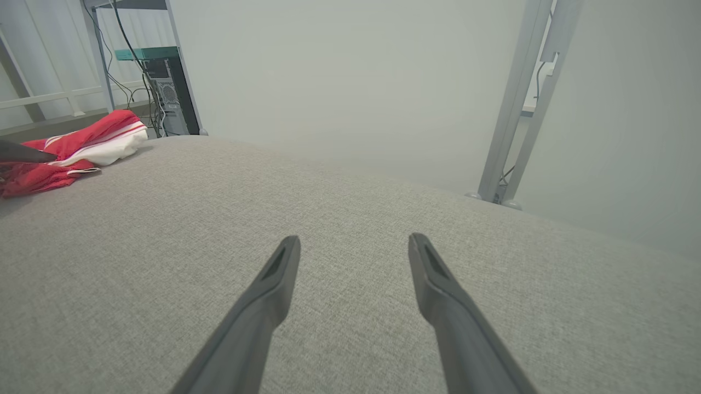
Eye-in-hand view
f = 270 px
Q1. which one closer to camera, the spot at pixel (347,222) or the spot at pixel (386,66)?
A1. the spot at pixel (347,222)

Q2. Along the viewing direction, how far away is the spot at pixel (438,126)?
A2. approx. 21.5 in

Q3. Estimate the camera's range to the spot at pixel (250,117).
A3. approx. 33.1 in

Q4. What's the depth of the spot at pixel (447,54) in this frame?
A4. approx. 19.0 in

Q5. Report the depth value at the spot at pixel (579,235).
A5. approx. 9.3 in

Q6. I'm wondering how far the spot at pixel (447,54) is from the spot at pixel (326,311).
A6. approx. 19.8 in

